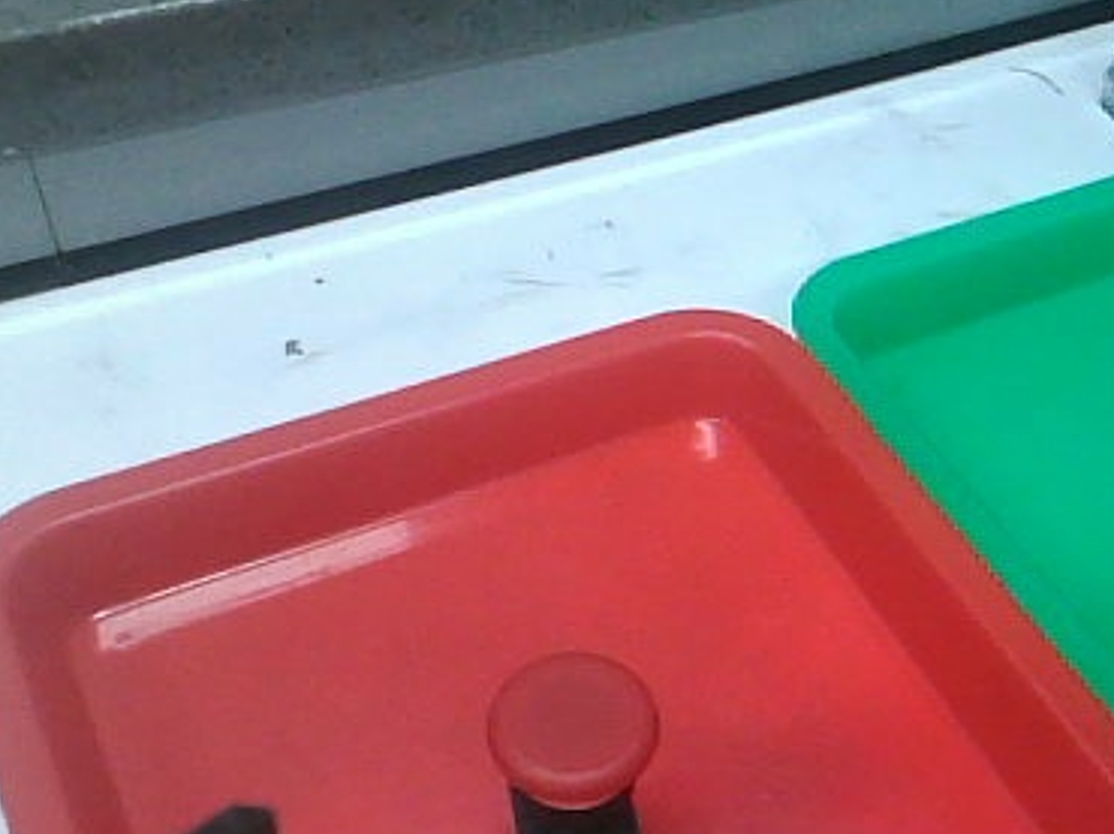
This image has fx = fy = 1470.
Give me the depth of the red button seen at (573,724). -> 0.323m
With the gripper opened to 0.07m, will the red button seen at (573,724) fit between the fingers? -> Yes
